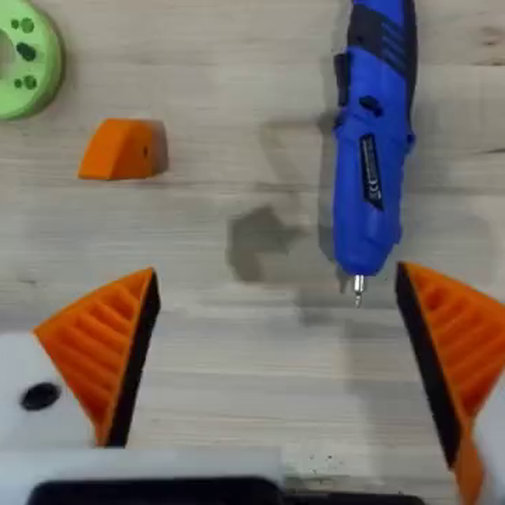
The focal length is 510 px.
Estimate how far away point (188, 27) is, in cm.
36.8
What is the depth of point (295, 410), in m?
0.413
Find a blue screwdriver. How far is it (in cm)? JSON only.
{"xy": [378, 63], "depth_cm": 33.0}
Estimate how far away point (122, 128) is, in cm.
32.3
